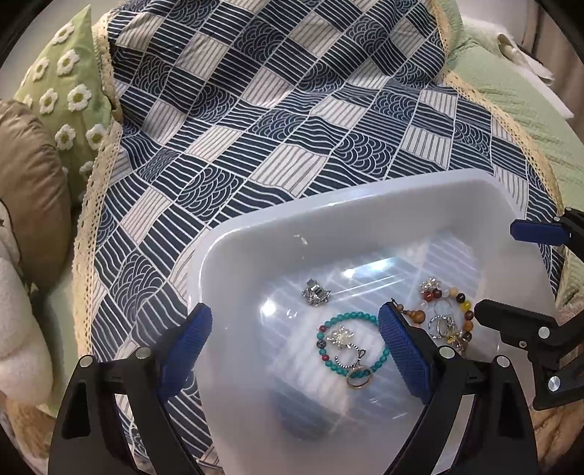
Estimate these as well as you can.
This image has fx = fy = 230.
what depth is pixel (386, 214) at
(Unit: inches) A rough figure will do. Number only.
6

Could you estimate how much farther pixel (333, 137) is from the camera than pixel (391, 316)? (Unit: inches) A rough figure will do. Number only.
7

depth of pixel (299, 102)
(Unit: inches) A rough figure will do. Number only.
13

